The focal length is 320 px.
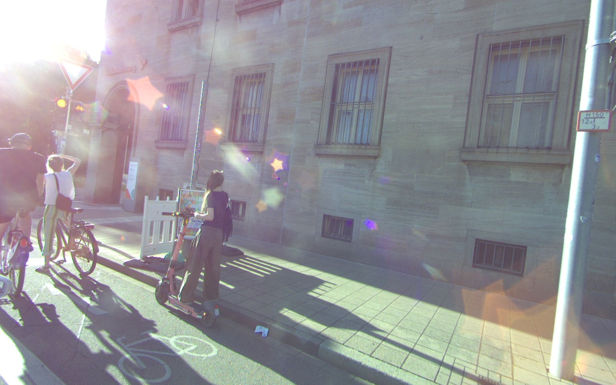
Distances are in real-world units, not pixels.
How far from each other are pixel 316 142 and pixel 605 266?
588cm

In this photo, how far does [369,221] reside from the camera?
718 cm

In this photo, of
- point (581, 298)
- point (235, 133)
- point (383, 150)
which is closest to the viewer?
point (581, 298)

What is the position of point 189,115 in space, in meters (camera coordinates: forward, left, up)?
(10.61, 4.02, 2.76)

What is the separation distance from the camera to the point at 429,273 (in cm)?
641

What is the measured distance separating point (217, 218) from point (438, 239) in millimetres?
4517

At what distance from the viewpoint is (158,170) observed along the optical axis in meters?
11.4

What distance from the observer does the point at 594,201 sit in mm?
3057

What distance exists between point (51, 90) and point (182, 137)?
39.4 metres

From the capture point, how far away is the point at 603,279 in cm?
502

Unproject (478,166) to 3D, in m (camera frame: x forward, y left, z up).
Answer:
(6.10, -3.26, 0.65)

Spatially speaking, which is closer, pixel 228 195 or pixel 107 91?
pixel 228 195

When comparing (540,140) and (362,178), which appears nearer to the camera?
(540,140)

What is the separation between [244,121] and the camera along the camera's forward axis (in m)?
9.28

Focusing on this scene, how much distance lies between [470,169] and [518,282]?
7.06 ft

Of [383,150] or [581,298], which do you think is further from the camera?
[383,150]

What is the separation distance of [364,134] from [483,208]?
307cm

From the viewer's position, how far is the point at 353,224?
747cm

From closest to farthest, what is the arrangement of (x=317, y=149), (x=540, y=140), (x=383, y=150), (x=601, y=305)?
(x=601, y=305)
(x=540, y=140)
(x=383, y=150)
(x=317, y=149)

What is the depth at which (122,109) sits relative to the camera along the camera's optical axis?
14026 millimetres

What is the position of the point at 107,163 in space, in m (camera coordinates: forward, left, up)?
(13.90, 8.84, 1.61)

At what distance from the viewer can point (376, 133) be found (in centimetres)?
715

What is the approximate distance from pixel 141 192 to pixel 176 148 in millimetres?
2433
